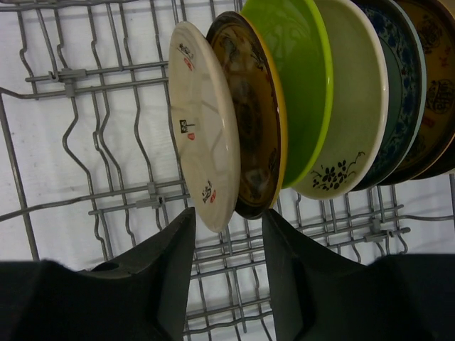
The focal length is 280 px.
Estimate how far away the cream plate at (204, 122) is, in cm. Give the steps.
Actual span ≈ 13.1 cm
Edge pixels: (187, 22), (222, 229)
Span in pixels = √((222 - 187)² + (229 - 22)²) = 210 px
Distance from the camera = focal length · actual span / span in pixels = 280 · 13.1 / 210 = 17.5 cm
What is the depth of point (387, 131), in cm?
19.1
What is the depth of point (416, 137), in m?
0.206
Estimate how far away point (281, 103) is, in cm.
14.5
